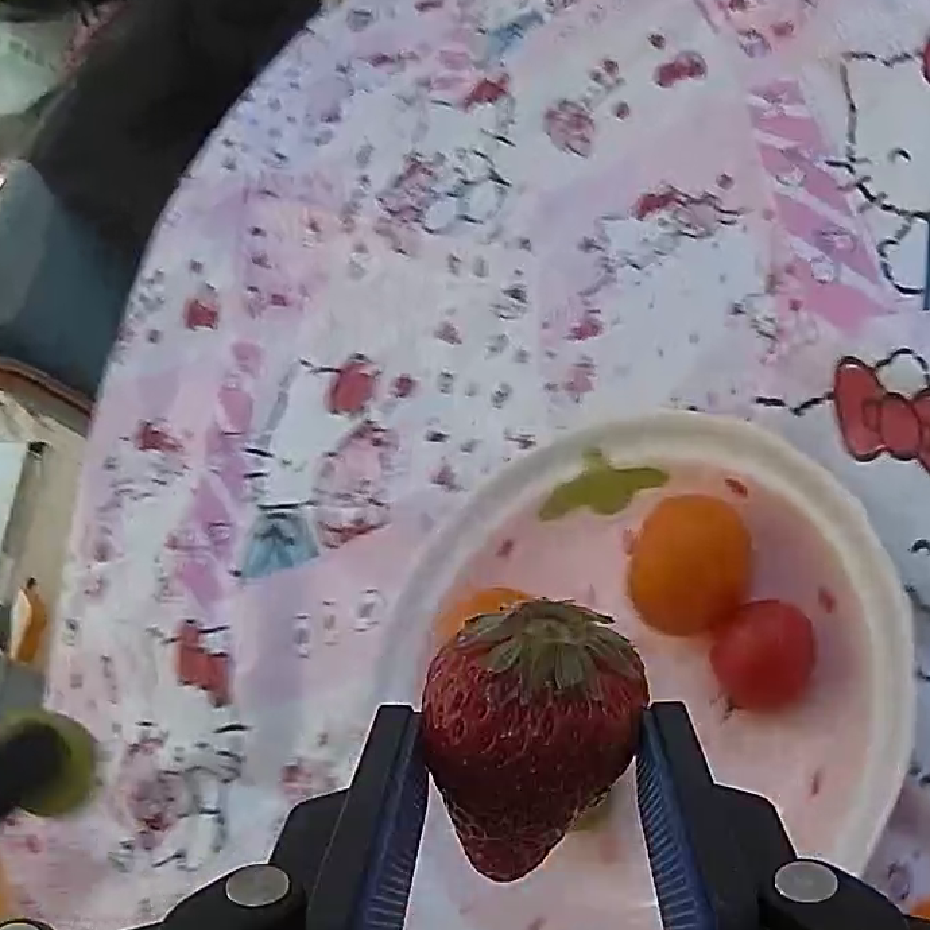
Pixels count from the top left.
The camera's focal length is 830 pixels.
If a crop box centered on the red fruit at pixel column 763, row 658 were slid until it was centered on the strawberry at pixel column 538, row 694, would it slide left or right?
left
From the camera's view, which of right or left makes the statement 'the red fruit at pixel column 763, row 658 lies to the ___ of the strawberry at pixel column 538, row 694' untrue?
left
